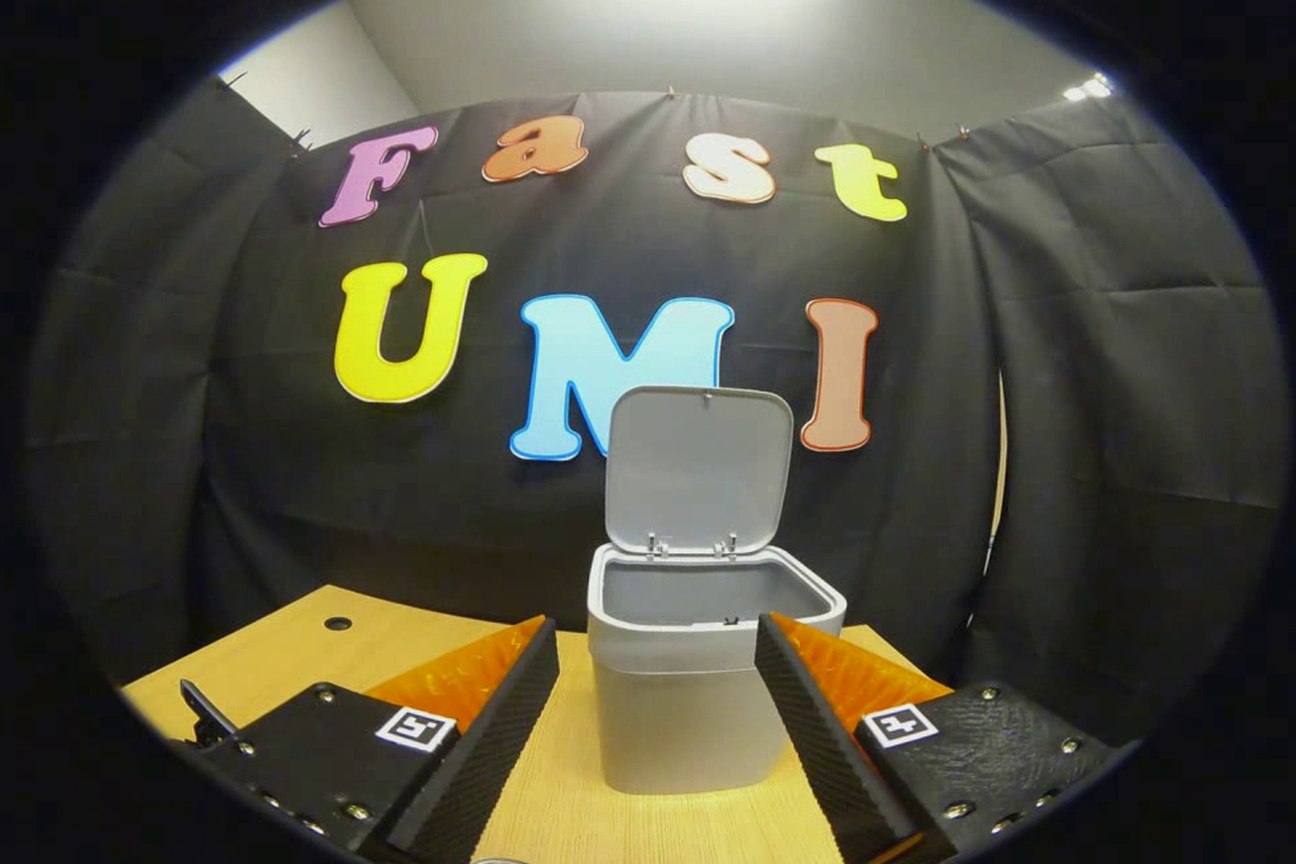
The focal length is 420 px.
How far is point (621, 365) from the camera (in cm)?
64.6
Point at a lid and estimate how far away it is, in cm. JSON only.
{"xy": [701, 438], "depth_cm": 42.7}
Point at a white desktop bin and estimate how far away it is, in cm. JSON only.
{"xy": [689, 567], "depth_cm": 44.4}
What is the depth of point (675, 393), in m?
0.414
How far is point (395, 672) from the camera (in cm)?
44.2
